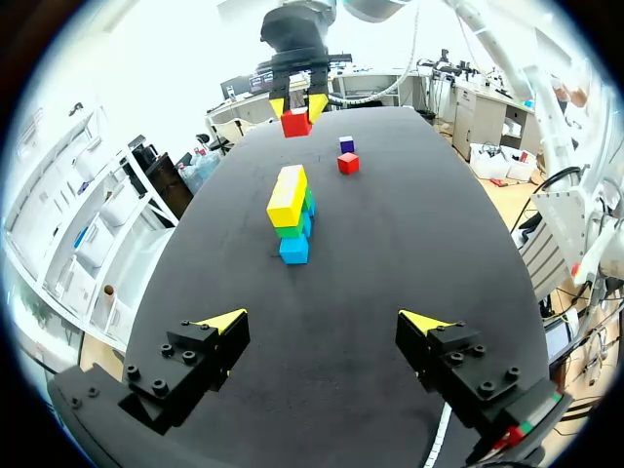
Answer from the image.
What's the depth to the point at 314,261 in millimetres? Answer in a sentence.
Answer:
The distance between the camera and the point at 314,261 comes out to 277mm.
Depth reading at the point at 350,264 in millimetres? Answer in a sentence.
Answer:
Relative to the camera, the point at 350,264 sits at a depth of 264mm.
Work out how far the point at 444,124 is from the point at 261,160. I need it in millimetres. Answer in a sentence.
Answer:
The vector from the point at 444,124 to the point at 261,160 has a length of 2614mm.
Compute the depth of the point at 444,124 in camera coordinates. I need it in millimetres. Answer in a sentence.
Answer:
The range from the camera to the point at 444,124 is 2001mm.
